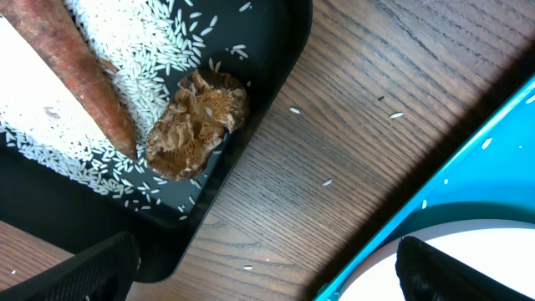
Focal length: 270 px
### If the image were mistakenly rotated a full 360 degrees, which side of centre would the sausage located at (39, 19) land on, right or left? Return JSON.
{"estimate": "left"}

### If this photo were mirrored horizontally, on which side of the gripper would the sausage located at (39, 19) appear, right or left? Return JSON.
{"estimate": "right"}

